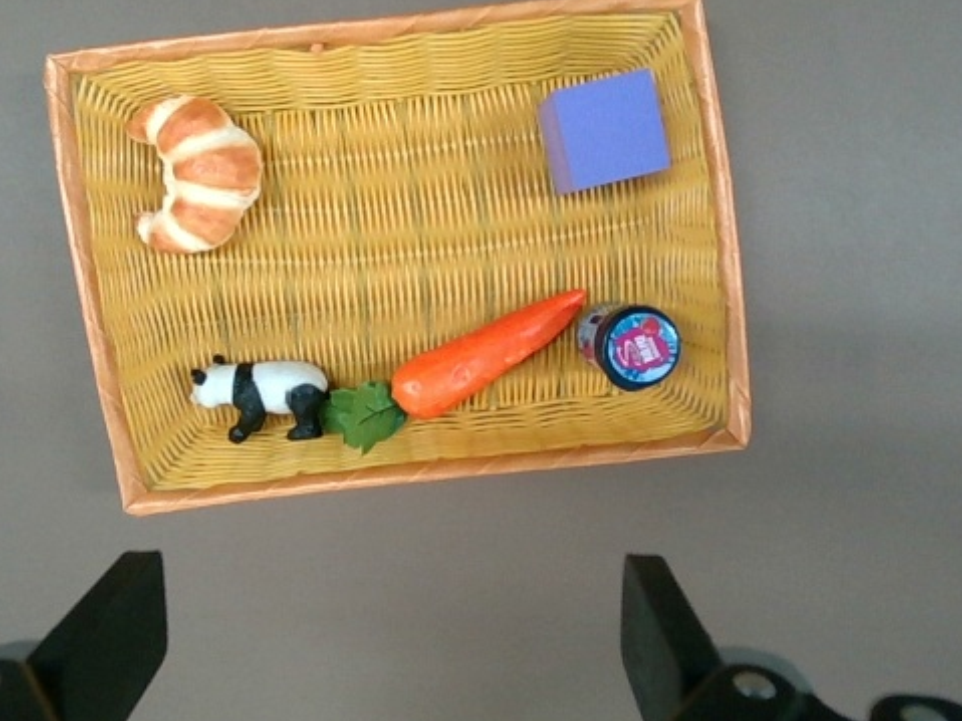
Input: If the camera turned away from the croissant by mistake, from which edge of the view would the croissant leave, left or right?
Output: Left.
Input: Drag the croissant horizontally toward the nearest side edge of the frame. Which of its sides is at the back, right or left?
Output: Right.
